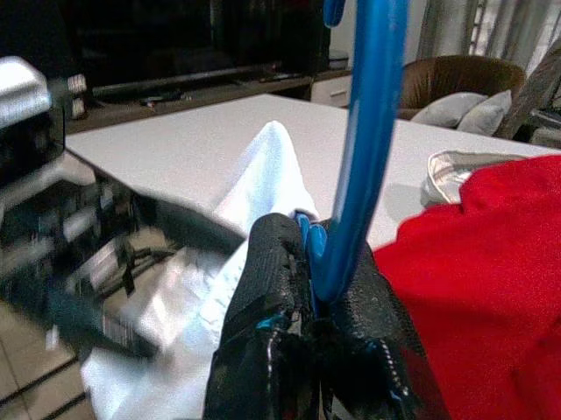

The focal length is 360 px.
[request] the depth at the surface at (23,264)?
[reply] 14.9 cm
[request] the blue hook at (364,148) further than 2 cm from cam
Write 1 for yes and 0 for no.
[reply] 1
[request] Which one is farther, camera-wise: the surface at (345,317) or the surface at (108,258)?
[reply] The surface at (108,258)
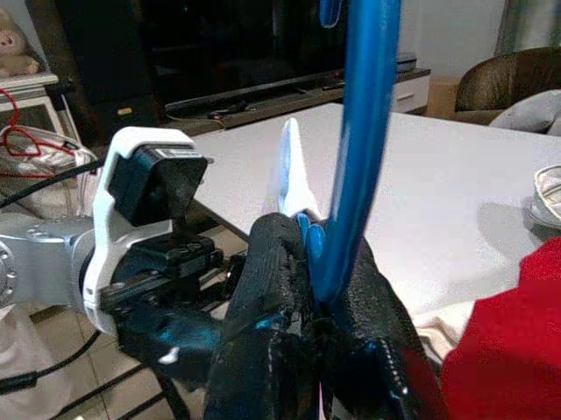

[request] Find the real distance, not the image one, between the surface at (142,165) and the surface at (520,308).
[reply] 24.4 cm
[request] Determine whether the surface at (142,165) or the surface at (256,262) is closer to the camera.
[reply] The surface at (256,262)
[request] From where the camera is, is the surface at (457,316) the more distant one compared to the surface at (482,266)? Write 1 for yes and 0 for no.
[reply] 0
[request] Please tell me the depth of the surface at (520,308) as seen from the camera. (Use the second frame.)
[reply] 22.7 cm
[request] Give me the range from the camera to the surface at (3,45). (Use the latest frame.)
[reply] 118.8 cm
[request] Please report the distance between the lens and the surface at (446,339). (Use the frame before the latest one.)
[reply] 23.1 cm
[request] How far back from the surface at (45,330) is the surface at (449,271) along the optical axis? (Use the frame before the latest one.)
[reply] 11.0 cm
